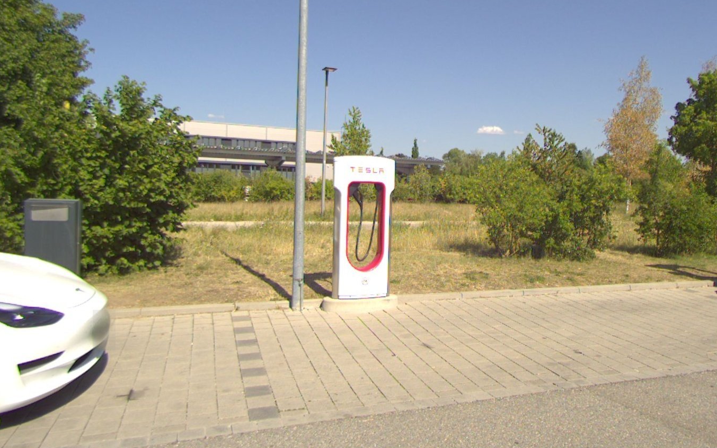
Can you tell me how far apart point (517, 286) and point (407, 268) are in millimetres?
1716

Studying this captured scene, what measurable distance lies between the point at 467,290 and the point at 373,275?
151 centimetres

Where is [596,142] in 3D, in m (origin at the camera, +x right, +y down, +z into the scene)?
(13.26, -4.33, 27.99)

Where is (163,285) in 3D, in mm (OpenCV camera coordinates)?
(-2471, 747, 6904)

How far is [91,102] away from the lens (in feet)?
23.7

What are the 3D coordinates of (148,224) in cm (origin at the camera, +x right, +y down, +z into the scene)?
(-317, -1, 819)

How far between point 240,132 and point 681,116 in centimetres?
5827

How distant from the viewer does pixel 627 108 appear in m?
28.1

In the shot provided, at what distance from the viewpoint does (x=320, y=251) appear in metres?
9.82

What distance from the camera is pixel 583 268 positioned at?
28.8 ft

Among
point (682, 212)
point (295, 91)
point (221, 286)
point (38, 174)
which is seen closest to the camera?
point (295, 91)

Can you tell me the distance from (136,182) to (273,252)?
2.66 m

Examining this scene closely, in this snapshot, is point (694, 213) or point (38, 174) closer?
point (38, 174)

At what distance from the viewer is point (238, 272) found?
785 centimetres

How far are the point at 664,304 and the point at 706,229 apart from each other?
5538 mm

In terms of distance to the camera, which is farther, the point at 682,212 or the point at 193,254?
the point at 682,212

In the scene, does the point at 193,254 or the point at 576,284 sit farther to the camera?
the point at 193,254

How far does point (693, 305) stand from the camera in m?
6.81

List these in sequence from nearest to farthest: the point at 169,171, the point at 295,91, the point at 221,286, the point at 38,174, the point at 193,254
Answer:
the point at 295,91, the point at 221,286, the point at 38,174, the point at 169,171, the point at 193,254

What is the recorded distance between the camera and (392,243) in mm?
10770

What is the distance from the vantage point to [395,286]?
286 inches

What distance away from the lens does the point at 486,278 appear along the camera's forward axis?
7800mm

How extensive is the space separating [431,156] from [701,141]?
36.0 metres
